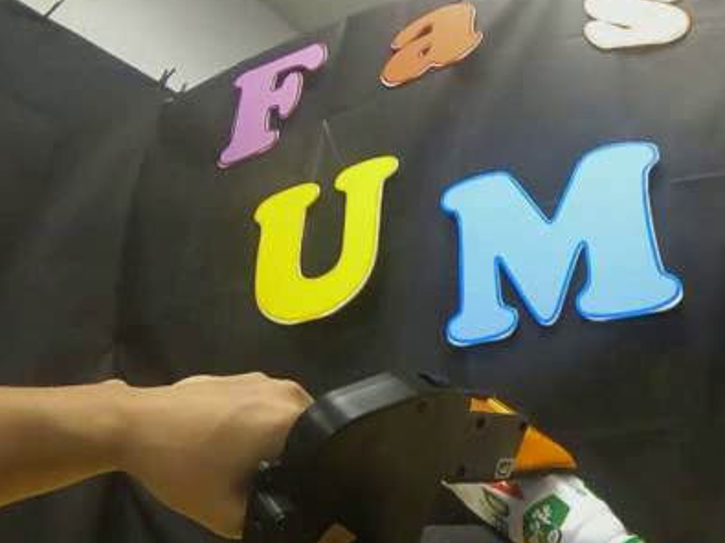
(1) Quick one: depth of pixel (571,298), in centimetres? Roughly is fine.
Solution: 79 cm.
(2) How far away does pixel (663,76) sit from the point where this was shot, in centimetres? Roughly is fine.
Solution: 87 cm.
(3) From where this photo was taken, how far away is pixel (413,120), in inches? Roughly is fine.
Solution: 44 in.
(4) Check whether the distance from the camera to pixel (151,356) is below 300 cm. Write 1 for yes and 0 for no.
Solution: 1
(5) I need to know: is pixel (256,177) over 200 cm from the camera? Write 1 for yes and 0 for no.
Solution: 0
